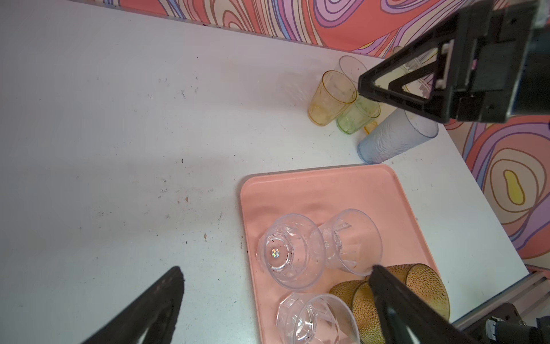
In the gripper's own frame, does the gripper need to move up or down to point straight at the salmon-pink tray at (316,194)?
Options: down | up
down
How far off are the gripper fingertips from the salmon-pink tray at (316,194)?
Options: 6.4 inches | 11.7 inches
11.7 inches
